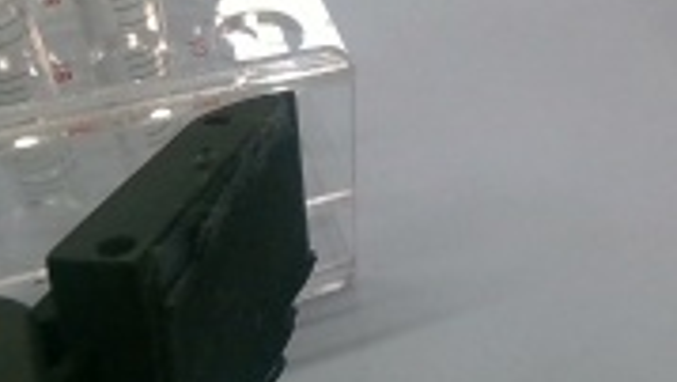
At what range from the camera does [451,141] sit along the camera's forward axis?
0.248m

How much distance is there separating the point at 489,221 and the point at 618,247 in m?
0.037

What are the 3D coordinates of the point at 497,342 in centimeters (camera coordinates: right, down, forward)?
(3.9, 3.7, 20.2)

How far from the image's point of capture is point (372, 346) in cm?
20.3

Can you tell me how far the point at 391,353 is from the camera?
0.202m

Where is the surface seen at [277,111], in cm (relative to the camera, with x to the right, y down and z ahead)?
(-0.6, -0.9, 9.2)

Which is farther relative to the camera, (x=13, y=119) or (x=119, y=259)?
(x=13, y=119)

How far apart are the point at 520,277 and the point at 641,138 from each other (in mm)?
70

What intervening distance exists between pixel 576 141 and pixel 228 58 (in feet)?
0.410

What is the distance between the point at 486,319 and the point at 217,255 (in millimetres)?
141

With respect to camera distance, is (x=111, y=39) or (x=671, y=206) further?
(x=671, y=206)

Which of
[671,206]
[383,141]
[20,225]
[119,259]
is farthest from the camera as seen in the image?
[383,141]

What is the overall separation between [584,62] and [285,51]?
0.142m

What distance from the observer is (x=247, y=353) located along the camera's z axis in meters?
0.083

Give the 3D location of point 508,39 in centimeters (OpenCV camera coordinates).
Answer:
(5.9, -5.3, 28.1)

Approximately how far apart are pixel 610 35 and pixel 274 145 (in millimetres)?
225

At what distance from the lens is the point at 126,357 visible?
0.231 ft

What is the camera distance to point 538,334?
7.98 inches

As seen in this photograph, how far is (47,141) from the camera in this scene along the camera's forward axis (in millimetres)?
154

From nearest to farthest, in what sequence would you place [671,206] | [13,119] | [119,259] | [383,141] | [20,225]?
[119,259] < [13,119] < [20,225] < [671,206] < [383,141]

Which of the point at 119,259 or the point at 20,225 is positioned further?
the point at 20,225

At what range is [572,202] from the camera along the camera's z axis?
23.1 centimetres

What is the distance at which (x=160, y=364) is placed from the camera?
0.230ft
